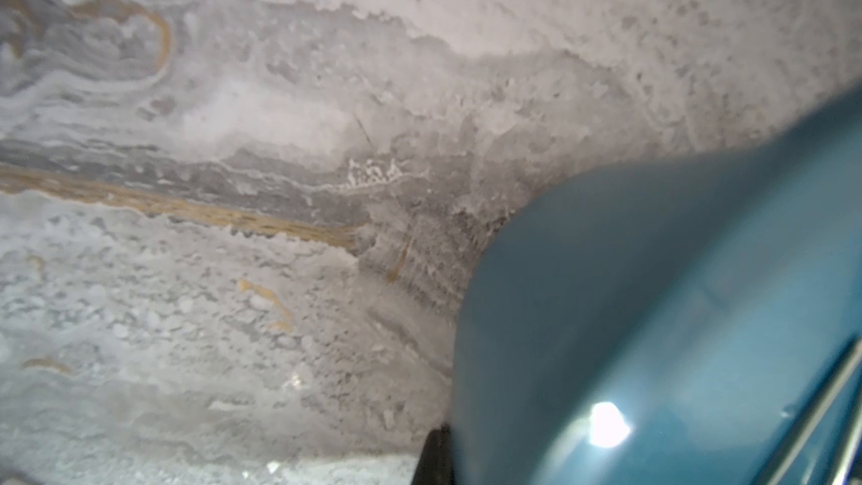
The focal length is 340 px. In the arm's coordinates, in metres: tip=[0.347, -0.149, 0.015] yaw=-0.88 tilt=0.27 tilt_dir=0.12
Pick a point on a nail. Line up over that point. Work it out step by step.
Nail: pixel (860, 344)
Going straight down, the gripper lands at: (456, 428)
Gap right in the image ≈ 0.125 m
Gap up in the image ≈ 0.018 m
Image right, in the arm's axes = (cos(yaw), sin(yaw)) = (cos(-0.88), sin(-0.88)) = (0.637, -0.771)
Image up, in the arm's axes = (-sin(yaw), cos(yaw)) = (0.771, 0.637)
Move = gap right * image right + gap up * image up = 0.125 * (0.637, -0.771) + 0.018 * (0.771, 0.637) = (0.094, -0.085) m
Goal = tip + move = (0.347, -0.149) + (0.094, -0.085) = (0.441, -0.234) m
Distance to move = sqrt(0.094^2 + (-0.085)^2) = 0.127 m
Already lined up (within 0.02 m)? 0.127 >= 0.02, so no
